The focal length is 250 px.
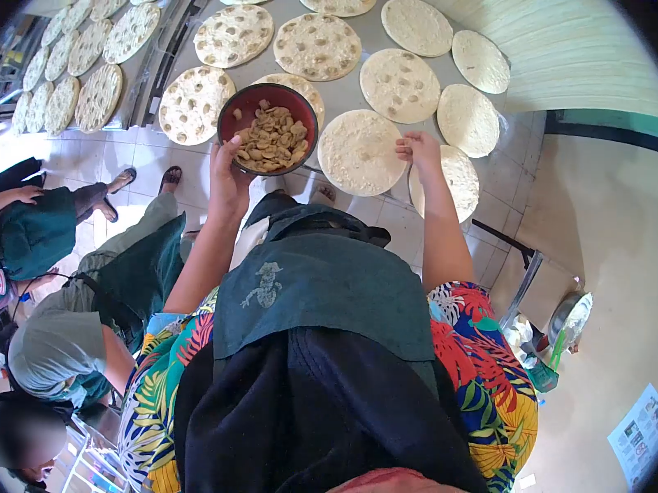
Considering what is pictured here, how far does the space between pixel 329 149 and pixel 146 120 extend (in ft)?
1.608

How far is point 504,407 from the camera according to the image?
13.1 cm

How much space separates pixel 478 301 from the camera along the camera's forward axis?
0.279 meters

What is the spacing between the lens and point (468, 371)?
157 mm

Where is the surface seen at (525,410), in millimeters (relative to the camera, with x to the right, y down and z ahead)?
(160, 127, 123)

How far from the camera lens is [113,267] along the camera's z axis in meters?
0.497

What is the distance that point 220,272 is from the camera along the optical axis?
1.126 feet

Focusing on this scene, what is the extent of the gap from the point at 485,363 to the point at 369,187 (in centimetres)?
45.5

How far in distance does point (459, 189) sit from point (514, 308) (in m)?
0.579

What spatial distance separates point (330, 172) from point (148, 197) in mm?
1258

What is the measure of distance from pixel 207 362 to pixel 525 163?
188.6 cm

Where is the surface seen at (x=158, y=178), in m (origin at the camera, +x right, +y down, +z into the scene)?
(-0.952, -0.402, 1.154)

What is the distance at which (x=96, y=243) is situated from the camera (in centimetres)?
121.5

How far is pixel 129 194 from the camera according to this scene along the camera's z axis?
1.158 metres

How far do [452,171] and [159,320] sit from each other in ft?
2.210

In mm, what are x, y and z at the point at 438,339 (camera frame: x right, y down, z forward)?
(96, 80, 193)

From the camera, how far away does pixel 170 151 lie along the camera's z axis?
1128 mm

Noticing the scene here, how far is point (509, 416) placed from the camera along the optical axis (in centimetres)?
12.3
